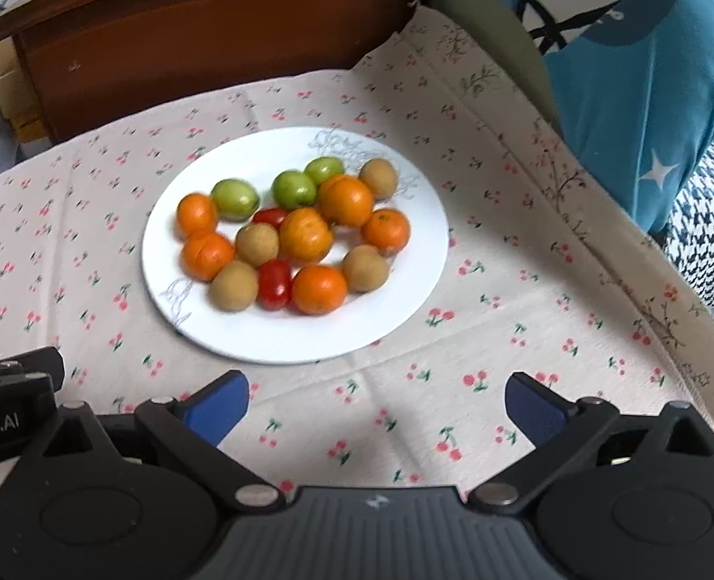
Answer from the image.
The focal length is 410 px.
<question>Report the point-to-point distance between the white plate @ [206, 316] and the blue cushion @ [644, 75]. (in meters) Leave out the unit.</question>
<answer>0.275</answer>
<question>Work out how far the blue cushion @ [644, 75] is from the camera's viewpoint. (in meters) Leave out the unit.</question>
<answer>0.149</answer>
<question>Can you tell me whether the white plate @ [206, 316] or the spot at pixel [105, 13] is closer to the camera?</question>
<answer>white plate @ [206, 316]</answer>
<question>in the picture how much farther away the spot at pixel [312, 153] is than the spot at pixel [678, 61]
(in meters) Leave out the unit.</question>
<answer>0.180</answer>
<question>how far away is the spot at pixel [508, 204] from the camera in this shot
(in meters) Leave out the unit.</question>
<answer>0.289</answer>
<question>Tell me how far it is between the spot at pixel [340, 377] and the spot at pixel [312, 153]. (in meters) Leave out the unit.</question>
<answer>0.183</answer>
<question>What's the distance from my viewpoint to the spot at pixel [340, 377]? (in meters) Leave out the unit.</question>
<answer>0.217</answer>
